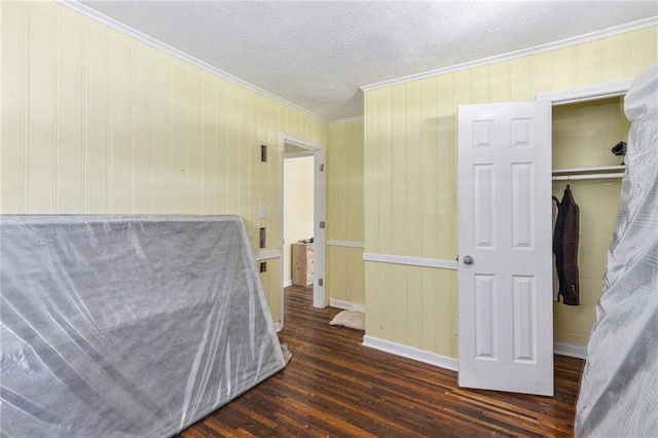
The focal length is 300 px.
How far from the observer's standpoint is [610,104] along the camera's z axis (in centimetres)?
256

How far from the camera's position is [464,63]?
251 cm

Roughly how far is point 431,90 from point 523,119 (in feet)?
2.70

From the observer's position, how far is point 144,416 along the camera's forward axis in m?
1.71

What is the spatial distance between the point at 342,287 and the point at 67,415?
3042 mm

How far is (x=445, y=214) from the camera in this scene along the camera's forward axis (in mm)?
2637

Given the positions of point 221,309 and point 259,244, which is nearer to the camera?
point 221,309

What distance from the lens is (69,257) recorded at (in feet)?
5.49

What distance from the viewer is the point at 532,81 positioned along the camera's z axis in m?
2.33

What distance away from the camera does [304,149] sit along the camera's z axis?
404cm

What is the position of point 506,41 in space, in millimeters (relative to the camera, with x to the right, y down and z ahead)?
(1285, -1285, 2203)

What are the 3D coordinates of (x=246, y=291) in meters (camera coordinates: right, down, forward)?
(-0.68, 0.60, 2.51)

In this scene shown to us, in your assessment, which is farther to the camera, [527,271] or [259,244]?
[259,244]

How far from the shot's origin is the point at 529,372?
7.14 feet

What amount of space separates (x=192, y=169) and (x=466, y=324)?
2484mm

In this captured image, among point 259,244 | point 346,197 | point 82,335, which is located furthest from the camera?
point 346,197

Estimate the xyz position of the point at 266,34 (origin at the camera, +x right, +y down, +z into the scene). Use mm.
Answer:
(-426, -1264, 2082)

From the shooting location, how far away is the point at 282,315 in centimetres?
337

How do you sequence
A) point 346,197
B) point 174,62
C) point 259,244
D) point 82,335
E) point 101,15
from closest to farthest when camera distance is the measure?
point 82,335, point 101,15, point 174,62, point 259,244, point 346,197

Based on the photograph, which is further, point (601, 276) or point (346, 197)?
point (346, 197)

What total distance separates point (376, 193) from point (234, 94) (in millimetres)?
1626

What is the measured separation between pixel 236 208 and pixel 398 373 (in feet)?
6.61

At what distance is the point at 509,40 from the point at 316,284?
3.35 metres
